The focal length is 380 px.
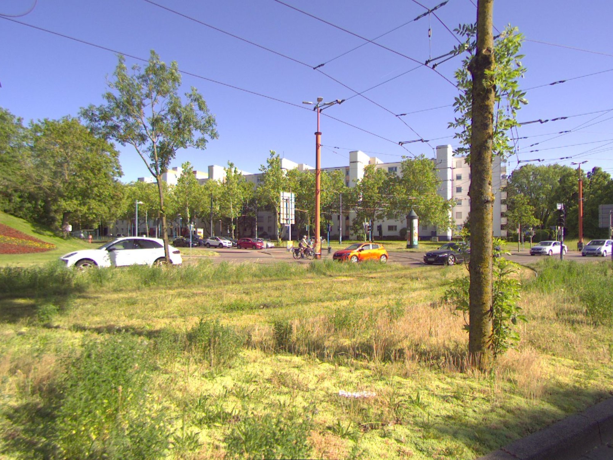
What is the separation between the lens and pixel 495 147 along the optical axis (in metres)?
3.85

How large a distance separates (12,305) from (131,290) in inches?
88.4

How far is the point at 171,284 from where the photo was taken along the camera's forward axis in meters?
9.72

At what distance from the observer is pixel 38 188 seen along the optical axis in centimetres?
4199

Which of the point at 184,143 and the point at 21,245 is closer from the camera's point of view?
the point at 184,143

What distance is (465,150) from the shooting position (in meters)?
3.87

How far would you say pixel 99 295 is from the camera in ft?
25.8

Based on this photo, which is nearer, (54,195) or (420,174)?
(54,195)

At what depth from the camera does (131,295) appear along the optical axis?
793 centimetres

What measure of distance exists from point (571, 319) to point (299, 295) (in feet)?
16.1

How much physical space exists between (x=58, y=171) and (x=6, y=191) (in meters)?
5.26

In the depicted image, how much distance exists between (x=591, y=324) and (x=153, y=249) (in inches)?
563

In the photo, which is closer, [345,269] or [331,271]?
[331,271]

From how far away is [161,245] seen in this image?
51.7 ft

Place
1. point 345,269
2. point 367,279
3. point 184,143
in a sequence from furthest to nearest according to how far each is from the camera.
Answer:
point 345,269, point 184,143, point 367,279

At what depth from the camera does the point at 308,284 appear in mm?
10348

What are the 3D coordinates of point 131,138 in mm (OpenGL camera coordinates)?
(-6534, 3265, -13917)

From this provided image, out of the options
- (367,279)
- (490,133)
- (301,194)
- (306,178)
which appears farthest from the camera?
(301,194)

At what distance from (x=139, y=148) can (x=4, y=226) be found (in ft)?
83.5

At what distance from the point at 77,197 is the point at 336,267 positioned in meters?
29.7

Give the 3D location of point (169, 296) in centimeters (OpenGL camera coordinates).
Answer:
(-276, -128, -749)

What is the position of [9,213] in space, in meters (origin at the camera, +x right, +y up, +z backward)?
(-28.21, 1.52, -35.07)

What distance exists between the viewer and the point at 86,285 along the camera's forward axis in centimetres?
891
